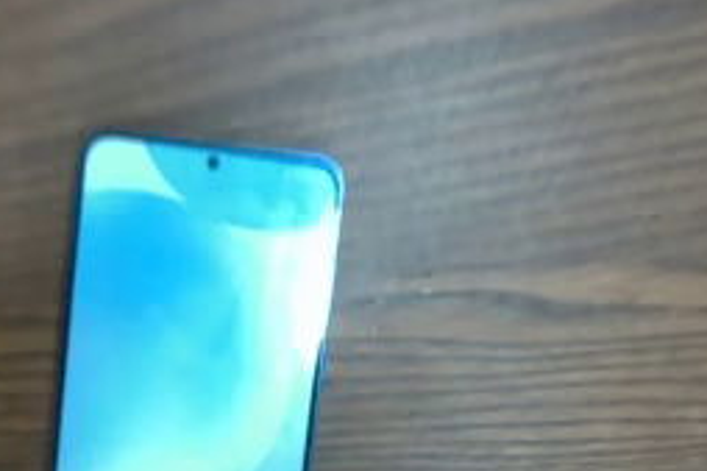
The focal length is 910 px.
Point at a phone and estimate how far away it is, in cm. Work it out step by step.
Location: (204, 224)
Edge pixels: (62, 396), (312, 420)
Size in the image = √((312 - 62)² + (420 - 396)²) = 251 px
Actual size ≈ 7.2 cm
Distance from the camera = focal length · actual size / size in the image = 910 · 7.2 / 251 = 26.1 cm
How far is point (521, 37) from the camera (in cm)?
27.0
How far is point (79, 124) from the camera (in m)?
0.261
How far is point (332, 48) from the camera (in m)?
0.265
